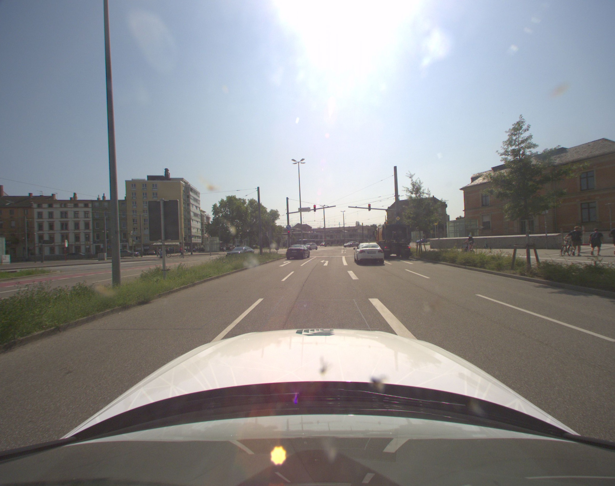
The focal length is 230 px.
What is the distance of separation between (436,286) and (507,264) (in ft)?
16.0

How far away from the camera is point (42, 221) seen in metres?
66.5

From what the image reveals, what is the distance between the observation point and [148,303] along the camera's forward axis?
19.9 ft

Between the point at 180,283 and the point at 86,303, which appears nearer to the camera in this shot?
the point at 86,303

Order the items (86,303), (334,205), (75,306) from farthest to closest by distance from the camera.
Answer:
(334,205)
(86,303)
(75,306)

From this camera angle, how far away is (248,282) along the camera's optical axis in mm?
8883

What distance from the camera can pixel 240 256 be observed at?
1828 cm

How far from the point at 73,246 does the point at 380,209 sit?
88232mm

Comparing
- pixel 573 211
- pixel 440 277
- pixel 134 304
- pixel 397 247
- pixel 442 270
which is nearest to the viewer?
pixel 134 304

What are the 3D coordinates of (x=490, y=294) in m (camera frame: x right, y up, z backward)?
(5.00, -1.45, -6.46)

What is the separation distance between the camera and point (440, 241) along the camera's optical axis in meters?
31.8

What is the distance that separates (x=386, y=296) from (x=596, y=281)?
611 centimetres

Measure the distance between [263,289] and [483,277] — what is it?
28.7ft

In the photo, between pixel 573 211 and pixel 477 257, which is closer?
pixel 477 257

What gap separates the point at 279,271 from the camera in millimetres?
12491

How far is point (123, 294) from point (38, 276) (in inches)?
579

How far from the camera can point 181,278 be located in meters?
8.35

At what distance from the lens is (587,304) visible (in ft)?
17.5

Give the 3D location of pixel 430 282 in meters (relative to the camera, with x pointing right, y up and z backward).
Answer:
(4.34, -1.48, -8.43)

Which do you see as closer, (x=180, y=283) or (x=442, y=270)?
(x=180, y=283)

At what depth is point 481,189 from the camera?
10269 millimetres

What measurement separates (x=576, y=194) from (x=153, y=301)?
48.3 meters

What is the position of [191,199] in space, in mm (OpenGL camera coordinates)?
(-41719, 14348, -79654)
